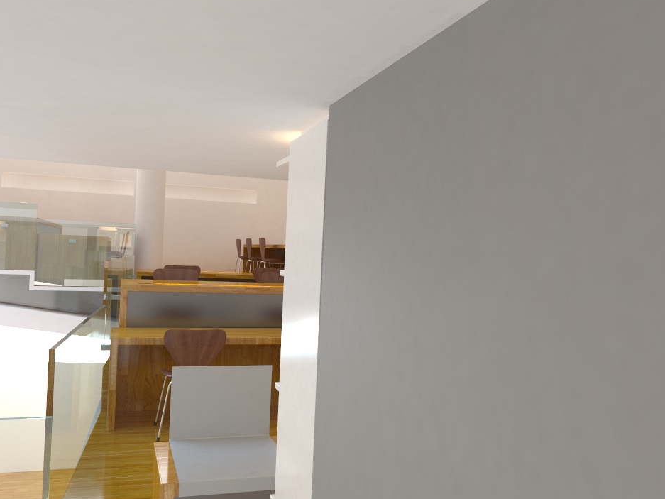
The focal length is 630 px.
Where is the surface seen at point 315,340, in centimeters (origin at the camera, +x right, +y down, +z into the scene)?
(-4, 21, 148)

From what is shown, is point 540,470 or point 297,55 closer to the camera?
point 540,470

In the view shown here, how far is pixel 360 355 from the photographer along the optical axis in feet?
3.93

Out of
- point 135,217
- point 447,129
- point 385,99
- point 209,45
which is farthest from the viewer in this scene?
point 135,217

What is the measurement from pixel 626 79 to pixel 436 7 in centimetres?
34

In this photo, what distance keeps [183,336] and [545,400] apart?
11.4 ft

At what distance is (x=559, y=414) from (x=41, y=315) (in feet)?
24.4

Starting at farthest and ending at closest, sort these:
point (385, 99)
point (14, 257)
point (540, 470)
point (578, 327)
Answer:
1. point (14, 257)
2. point (385, 99)
3. point (540, 470)
4. point (578, 327)

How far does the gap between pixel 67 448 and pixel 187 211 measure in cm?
864

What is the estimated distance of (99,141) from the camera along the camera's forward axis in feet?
6.89

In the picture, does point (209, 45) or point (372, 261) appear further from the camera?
point (372, 261)

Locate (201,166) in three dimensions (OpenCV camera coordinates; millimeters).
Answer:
(-550, -348, 2634)

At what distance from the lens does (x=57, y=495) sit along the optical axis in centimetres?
280

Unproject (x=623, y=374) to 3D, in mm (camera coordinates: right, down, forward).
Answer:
(266, 114, 578)

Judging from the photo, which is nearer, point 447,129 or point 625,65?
point 625,65

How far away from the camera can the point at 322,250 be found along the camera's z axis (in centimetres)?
147

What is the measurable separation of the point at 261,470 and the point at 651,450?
2.13m

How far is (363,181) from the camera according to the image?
1.22 m

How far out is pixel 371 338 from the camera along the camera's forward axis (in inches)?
45.3

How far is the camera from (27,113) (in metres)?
1.68

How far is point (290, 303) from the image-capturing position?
1712mm

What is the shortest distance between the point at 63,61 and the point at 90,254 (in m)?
6.65

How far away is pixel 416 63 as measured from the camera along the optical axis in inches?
40.3
